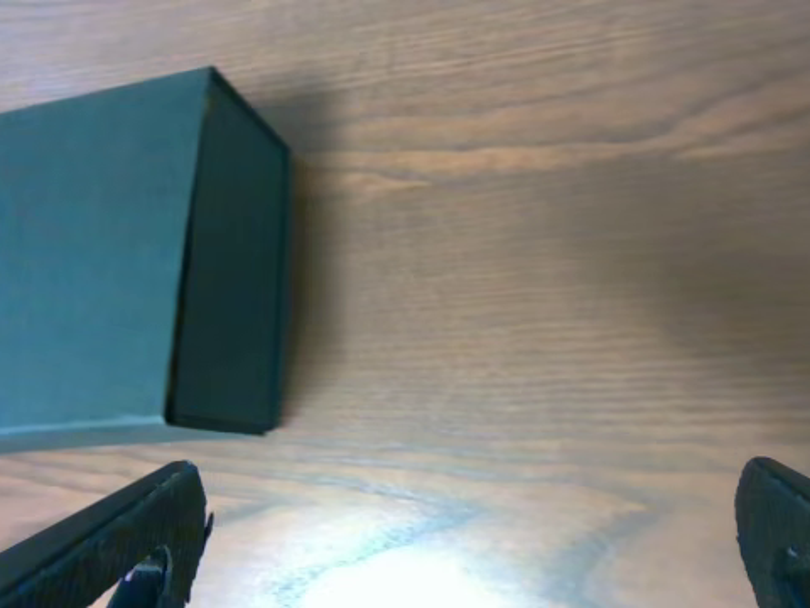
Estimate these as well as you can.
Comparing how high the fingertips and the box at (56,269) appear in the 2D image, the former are lower.
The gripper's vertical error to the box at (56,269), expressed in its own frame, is 0.022 m down.
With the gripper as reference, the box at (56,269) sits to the left.
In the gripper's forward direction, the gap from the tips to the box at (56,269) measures 0.167 m.
